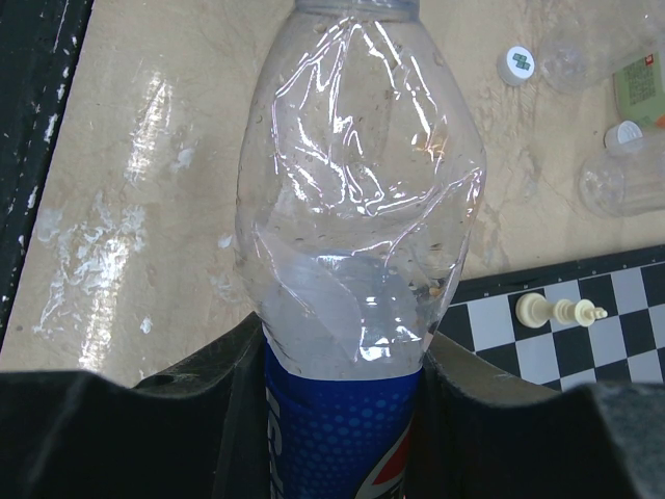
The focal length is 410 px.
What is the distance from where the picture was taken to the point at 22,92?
237 millimetres

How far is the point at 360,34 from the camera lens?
7.3cm

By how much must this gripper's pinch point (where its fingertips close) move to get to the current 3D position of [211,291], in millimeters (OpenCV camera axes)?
(-82, 5, 113)

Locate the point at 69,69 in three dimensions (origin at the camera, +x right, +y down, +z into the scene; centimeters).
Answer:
(-16.6, -11.4, 24.7)

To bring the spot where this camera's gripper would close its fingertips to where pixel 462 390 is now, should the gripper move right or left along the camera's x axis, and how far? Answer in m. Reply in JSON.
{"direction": "right", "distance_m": 0.020}

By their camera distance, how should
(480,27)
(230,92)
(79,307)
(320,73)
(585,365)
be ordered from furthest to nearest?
1. (480,27)
2. (585,365)
3. (230,92)
4. (79,307)
5. (320,73)

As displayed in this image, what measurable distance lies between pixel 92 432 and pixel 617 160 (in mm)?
405

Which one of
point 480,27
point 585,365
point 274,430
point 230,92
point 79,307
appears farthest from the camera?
point 480,27

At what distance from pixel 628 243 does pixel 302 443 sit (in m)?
0.401

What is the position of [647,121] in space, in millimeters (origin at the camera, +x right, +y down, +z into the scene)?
(279, -122, 367)

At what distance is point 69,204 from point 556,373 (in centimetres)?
35.8

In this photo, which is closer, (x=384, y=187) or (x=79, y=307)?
(x=384, y=187)

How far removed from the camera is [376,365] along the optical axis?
78 mm

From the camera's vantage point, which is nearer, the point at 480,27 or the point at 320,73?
the point at 320,73

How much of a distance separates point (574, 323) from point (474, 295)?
0.096m

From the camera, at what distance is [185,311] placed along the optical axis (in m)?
0.256

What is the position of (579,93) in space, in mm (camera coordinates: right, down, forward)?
(221, -151, 375)

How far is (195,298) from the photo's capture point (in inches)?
10.20

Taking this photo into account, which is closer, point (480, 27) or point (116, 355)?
point (116, 355)

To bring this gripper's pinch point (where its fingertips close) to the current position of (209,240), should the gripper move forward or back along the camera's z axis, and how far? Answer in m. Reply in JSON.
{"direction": "forward", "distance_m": 0.115}

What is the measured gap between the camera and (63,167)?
0.243 metres

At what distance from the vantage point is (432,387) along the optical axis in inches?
2.95

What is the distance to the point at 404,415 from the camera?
87 millimetres

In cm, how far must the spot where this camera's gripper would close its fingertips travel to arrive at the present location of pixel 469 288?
17.5

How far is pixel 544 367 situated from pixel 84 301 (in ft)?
1.052

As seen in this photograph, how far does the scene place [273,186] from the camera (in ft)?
0.240

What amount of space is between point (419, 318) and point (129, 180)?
0.236 m
